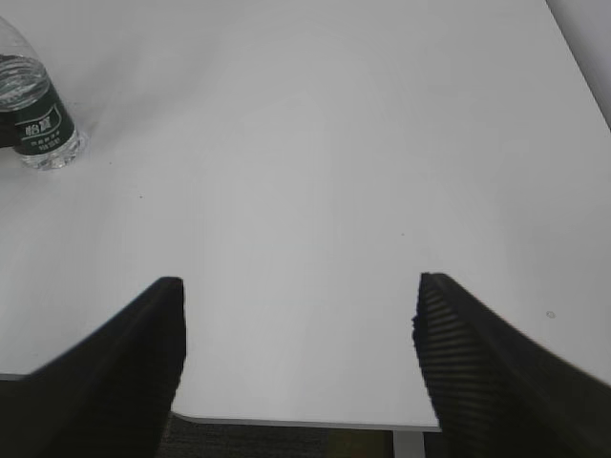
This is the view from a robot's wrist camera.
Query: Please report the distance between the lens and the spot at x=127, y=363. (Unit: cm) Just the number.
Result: 8.5
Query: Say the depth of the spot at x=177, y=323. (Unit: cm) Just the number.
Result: 11.2
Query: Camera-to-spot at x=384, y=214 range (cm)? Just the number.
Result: 43.5
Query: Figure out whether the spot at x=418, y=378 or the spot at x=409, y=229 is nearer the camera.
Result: spot at x=418, y=378
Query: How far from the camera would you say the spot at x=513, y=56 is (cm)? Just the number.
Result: 59.4
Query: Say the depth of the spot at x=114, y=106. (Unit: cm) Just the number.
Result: 49.9
